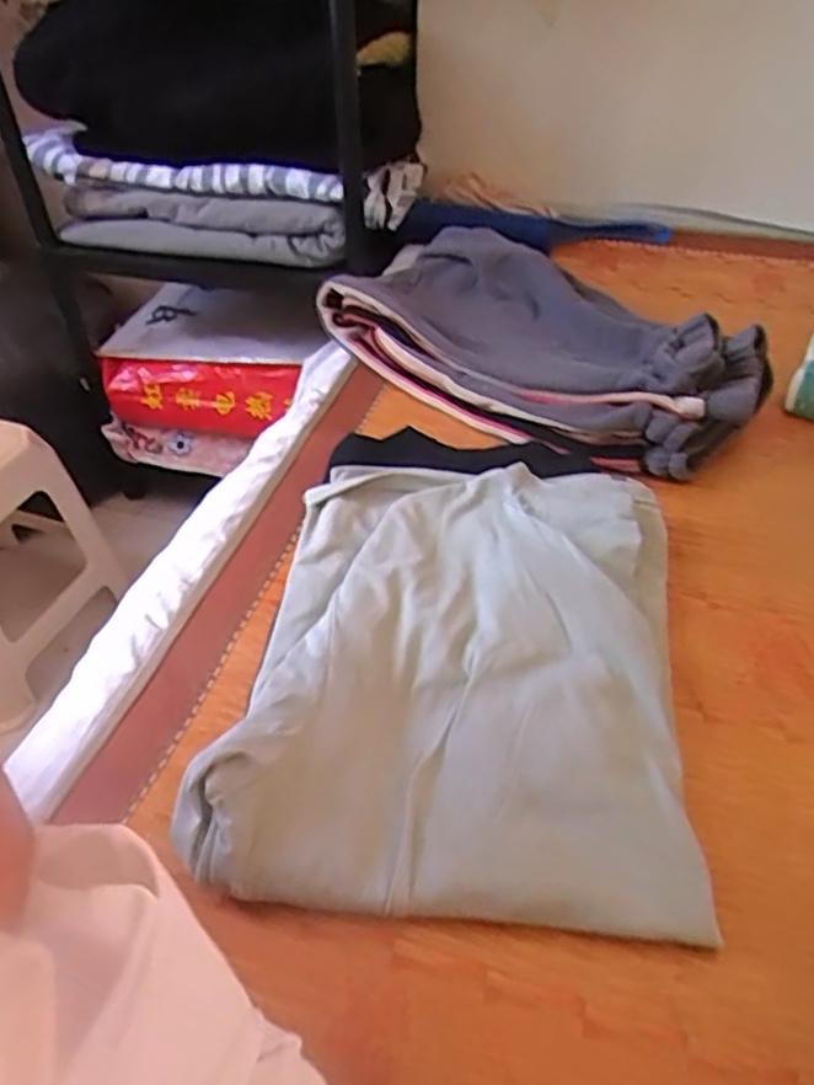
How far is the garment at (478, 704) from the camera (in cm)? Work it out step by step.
Opposite edges: (169, 831), (691, 827)
True size ≈ 34.3 cm
Apparent size = √((691 − 169)² + (831 − 827)²) = 522 px
Focal length ≈ 770 px
Depth = focal length × true size ÷ apparent size = 770 × 34.3 ÷ 522 = 50.6 cm
